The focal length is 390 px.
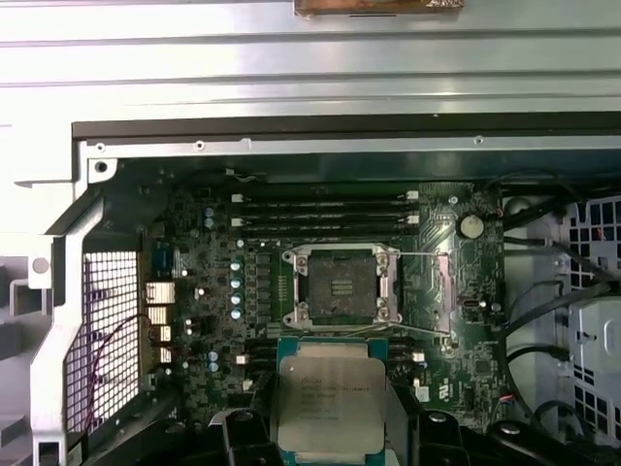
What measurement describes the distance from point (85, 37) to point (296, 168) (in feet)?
0.855

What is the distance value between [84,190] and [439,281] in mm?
275

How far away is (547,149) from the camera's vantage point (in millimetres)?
188

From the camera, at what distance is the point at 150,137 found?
18.9 centimetres

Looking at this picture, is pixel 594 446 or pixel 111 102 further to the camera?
pixel 111 102

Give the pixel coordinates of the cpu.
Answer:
(330,393)

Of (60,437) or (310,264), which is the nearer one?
(60,437)

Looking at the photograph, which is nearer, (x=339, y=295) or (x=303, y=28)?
(x=339, y=295)

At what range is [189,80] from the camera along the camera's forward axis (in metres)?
0.360

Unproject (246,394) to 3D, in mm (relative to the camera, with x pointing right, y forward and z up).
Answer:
(-54, 334, -136)

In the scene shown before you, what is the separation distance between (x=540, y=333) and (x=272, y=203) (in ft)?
0.891

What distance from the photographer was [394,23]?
0.360 m

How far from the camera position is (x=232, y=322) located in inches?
13.24

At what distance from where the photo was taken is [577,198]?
32.6cm

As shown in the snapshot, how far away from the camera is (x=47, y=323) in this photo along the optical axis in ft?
1.157

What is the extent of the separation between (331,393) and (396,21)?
1.133 ft

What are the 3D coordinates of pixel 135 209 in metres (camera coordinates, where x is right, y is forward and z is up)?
(-0.114, 0.250, 0.019)

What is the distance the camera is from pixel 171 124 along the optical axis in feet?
0.619
